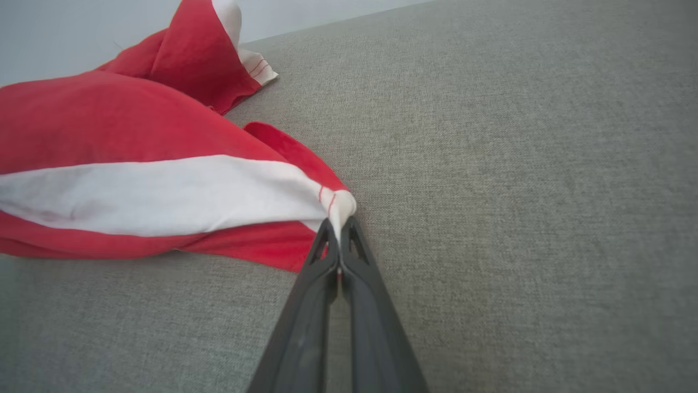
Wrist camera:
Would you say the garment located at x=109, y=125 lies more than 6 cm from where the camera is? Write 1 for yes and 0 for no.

1

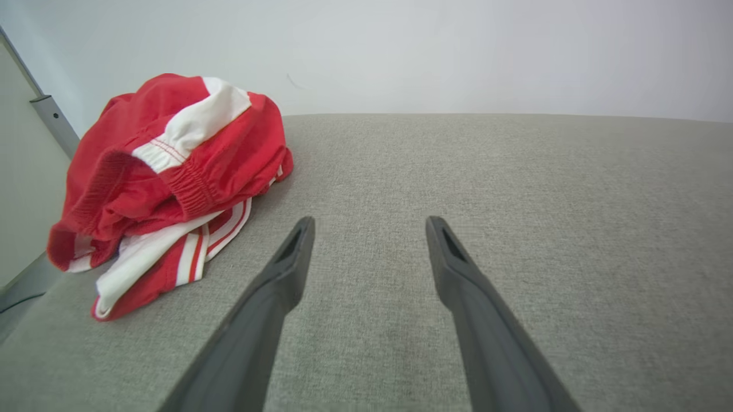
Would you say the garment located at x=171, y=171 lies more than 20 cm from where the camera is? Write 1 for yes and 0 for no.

0

